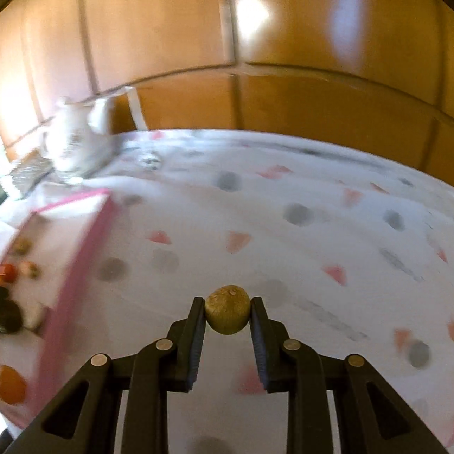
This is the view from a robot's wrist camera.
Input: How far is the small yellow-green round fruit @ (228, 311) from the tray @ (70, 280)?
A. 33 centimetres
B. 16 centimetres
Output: B
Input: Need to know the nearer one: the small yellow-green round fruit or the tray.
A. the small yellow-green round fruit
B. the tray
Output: A
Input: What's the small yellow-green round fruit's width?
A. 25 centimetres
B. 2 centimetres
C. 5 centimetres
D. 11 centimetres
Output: B
